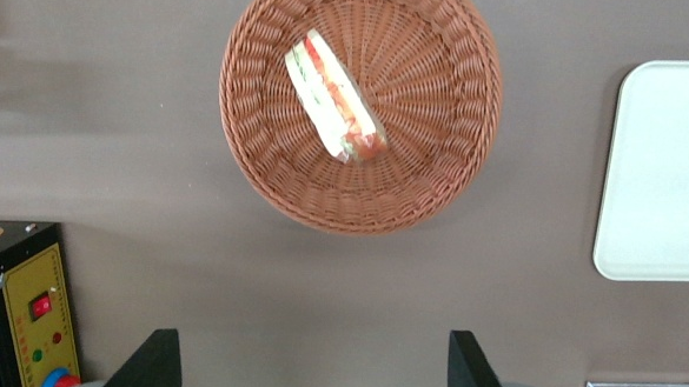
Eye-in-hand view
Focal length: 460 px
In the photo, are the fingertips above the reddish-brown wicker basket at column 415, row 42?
No.
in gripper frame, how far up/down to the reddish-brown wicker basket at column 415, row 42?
Move 15.5 centimeters up.
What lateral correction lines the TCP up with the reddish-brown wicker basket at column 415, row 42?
Should be 8.3 centimeters to the right.
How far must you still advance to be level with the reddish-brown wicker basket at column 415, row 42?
The reddish-brown wicker basket at column 415, row 42: 36.2 centimeters.
